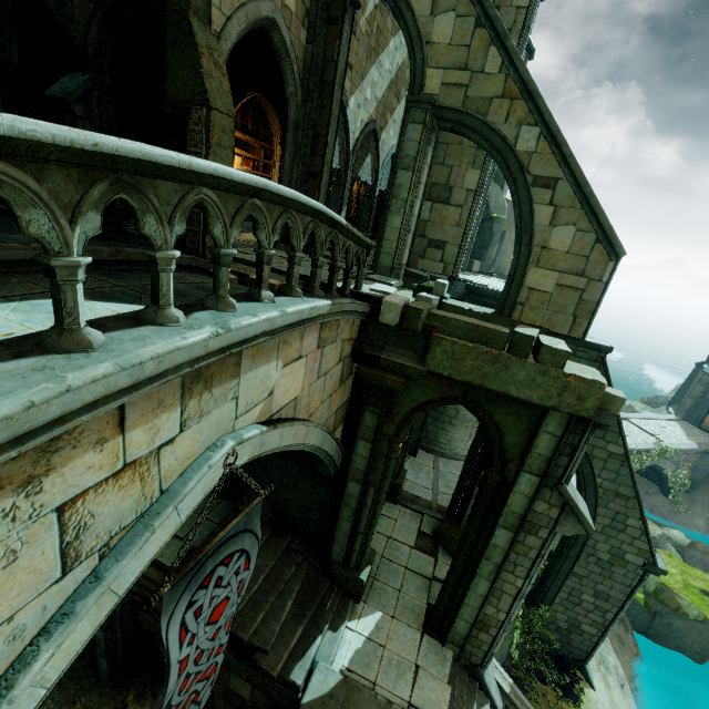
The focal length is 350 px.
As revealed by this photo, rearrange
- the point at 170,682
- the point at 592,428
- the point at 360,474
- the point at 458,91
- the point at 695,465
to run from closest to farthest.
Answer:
the point at 170,682
the point at 592,428
the point at 360,474
the point at 458,91
the point at 695,465

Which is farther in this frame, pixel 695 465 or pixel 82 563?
pixel 695 465

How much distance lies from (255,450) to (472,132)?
951cm

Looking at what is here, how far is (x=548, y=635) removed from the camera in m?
12.4

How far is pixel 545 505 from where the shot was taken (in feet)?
23.3

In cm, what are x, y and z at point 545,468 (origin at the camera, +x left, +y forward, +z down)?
(-369, 685, 219)

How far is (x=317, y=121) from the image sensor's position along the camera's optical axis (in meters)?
10.6

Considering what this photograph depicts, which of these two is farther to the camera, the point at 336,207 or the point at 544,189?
the point at 336,207

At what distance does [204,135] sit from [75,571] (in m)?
7.68

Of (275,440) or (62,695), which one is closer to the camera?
(275,440)

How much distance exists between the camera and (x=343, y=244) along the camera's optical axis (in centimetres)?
594

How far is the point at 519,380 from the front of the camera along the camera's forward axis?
21.2ft

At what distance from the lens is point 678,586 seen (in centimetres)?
1493

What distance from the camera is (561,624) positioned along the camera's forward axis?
1219 centimetres

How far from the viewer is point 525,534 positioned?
24.4 ft

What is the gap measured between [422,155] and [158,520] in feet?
33.5

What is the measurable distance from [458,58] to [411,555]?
14.0m

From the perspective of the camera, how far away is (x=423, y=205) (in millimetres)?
13914

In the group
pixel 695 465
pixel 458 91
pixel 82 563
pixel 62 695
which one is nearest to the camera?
pixel 82 563

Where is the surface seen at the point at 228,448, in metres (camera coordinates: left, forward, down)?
(1.31, 3.69, 0.97)

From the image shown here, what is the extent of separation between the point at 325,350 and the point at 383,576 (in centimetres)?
810

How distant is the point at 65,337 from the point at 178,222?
46.0 inches

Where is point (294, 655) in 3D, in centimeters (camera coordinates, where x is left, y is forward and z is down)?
(136, 797, 676)
